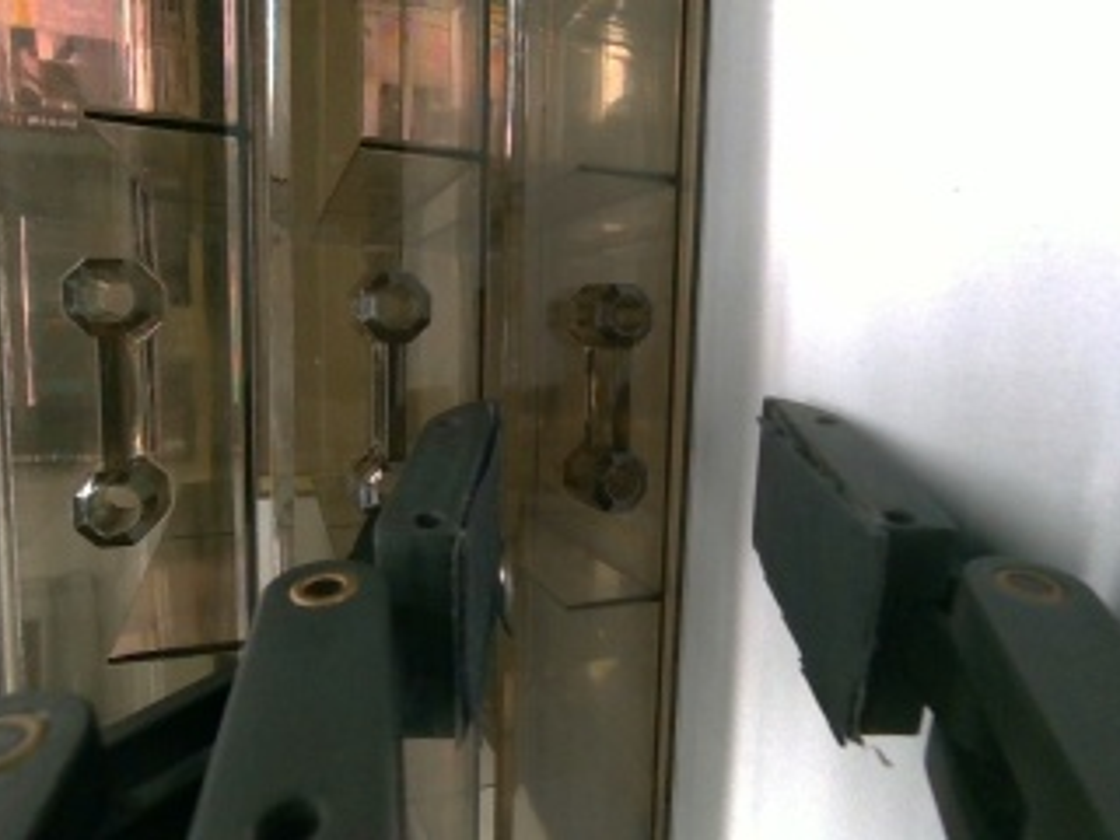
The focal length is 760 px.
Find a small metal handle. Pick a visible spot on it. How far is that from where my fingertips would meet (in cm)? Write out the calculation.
Where the fingertips would meet: at (618, 470), depth ≈ 11.4 cm
Small metal handle: at (113, 288), depth ≈ 9.3 cm
Ahead = object depth - fingertip depth = 9.3 - 11.4 = -2.1 cm
Right of the fingertips ≈ -6.4 cm
Down from the fingertips ≈ -2.4 cm
Distance = sqrt(ahead^2 + right^2 + down^2) = sqrt((-2.1)^2 + (-6.4)^2 + (-2.4)^2) = 7.2 cm
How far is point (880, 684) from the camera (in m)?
0.071
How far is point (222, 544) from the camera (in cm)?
10.4
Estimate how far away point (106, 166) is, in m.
0.094
